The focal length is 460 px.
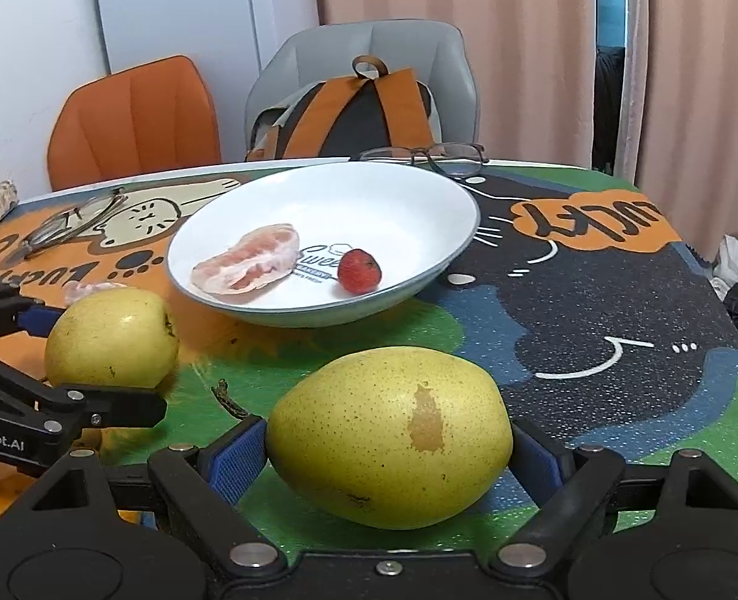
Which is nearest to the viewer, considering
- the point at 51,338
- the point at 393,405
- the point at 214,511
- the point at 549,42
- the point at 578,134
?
the point at 214,511

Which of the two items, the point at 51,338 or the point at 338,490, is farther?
the point at 51,338

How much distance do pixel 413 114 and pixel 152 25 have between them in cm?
82.5

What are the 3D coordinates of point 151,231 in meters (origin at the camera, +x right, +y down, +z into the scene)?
(-0.211, -0.067, 0.407)

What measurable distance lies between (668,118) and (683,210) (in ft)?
1.22

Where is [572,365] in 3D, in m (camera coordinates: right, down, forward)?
(0.104, 0.033, 0.216)

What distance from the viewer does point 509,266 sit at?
0.29 meters

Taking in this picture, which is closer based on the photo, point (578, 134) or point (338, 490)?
point (338, 490)

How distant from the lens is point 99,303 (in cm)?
19.9

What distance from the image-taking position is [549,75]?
1.27m

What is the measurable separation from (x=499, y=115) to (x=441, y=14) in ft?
1.28

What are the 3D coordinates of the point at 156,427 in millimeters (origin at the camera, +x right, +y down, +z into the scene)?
(-108, 64, 208)

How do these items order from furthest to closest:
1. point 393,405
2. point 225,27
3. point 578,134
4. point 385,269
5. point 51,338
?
1. point 578,134
2. point 225,27
3. point 385,269
4. point 51,338
5. point 393,405

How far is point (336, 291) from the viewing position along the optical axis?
27.8cm

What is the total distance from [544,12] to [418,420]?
4.910 feet

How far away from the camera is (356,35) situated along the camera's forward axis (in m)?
0.82

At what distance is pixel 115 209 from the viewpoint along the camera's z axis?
18.68 inches

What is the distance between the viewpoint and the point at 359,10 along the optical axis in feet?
4.18

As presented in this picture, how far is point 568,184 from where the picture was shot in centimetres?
40.6

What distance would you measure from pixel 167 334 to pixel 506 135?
1.45 meters

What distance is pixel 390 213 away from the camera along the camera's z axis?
338 millimetres

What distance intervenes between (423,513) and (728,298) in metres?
1.67

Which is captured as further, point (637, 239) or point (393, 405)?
point (637, 239)
